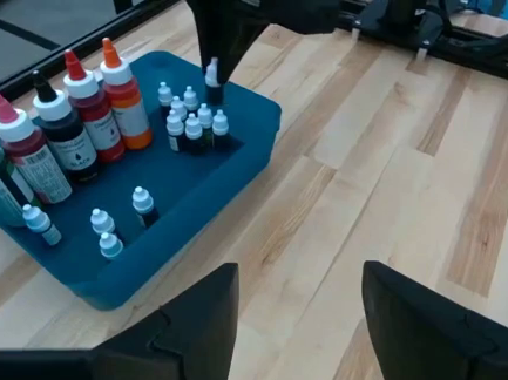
<question>How wide is the orange bottle @ [121, 86] from the gripper's point of view?</question>
<answer>~30 mm</answer>
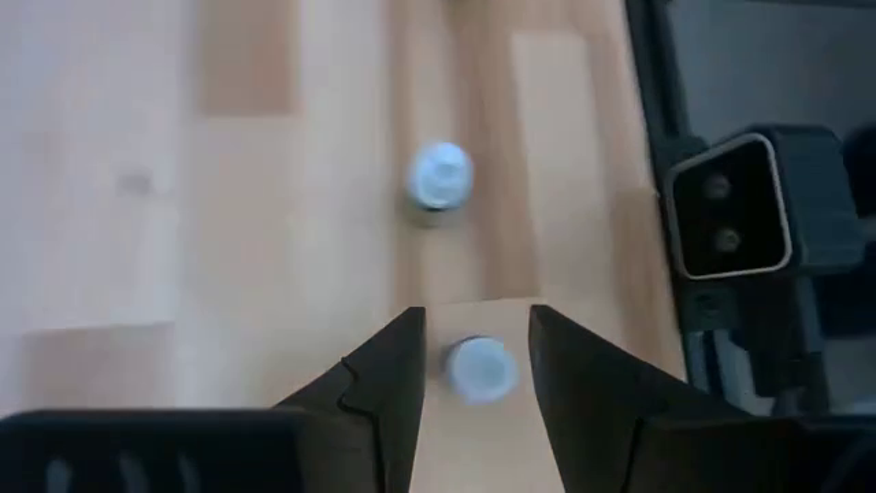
<question>How wide is the white cap @ [482, 364] from the gripper's point of view?</question>
<answer>~19 mm</answer>
